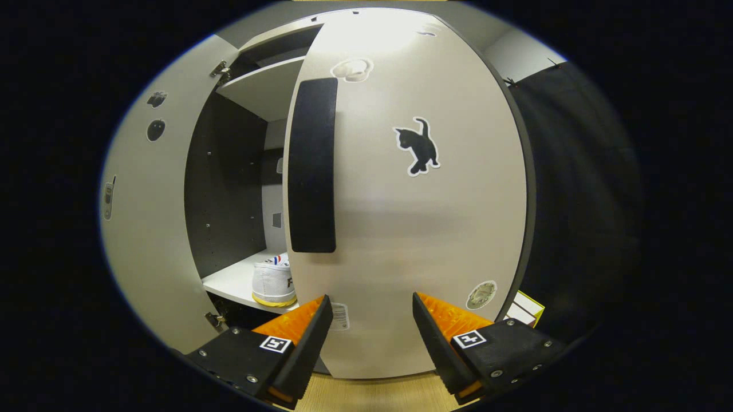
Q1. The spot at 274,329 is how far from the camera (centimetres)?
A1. approximately 8.4cm

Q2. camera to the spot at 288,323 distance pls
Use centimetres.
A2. approximately 9.6cm

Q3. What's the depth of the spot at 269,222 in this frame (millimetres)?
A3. approximately 748mm

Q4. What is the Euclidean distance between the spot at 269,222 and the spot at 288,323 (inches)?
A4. approximately 30.0in

